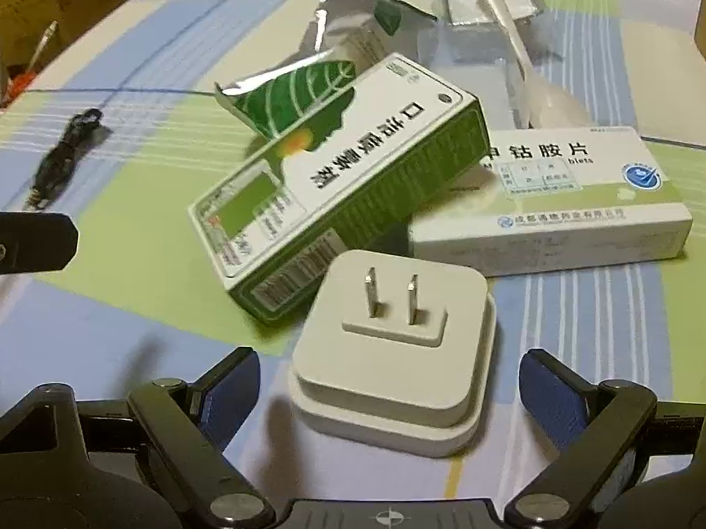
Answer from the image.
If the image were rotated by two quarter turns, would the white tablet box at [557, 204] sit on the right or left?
Left
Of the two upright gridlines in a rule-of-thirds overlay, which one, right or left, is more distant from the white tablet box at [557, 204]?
Left
